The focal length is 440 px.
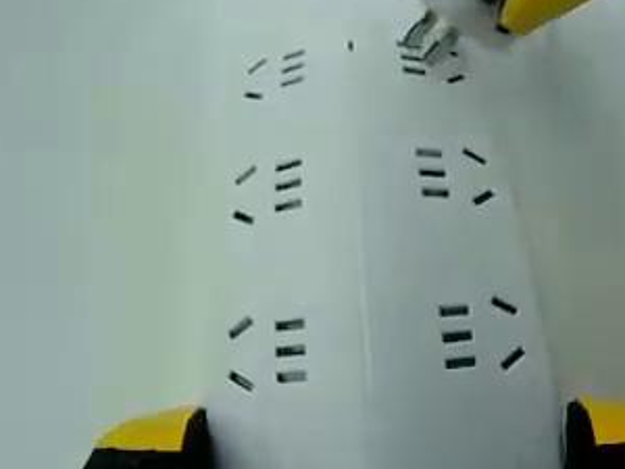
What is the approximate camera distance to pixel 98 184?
17.4 cm

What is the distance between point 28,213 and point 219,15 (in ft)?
0.451

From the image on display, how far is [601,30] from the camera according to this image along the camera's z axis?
0.561ft

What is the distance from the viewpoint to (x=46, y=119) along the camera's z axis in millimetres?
199

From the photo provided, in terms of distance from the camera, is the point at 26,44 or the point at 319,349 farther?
the point at 26,44

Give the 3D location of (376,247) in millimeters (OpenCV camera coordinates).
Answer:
(16, 3, 110)

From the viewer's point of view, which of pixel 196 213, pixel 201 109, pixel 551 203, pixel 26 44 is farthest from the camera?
pixel 26 44

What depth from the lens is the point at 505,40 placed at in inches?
4.53

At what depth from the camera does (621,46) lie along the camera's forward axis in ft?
0.542

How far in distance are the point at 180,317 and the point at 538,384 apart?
0.368ft

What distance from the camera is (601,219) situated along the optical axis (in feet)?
0.440

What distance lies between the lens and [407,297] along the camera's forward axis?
10.3 cm

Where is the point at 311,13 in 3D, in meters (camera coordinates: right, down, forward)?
(-0.003, -0.108, 0.198)

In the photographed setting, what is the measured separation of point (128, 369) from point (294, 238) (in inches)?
3.13

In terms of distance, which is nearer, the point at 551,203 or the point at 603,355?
the point at 603,355

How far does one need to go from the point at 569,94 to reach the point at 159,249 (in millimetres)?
177

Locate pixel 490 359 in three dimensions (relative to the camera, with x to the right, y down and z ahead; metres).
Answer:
(0.042, 0.031, 0.097)

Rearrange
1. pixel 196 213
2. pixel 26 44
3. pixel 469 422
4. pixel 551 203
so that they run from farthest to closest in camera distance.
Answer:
pixel 26 44, pixel 196 213, pixel 551 203, pixel 469 422

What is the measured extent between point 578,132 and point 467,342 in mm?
109

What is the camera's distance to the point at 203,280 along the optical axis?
14.9cm

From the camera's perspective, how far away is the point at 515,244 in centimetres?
11.3

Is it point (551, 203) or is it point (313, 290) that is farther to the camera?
point (551, 203)

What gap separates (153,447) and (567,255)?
0.448 ft
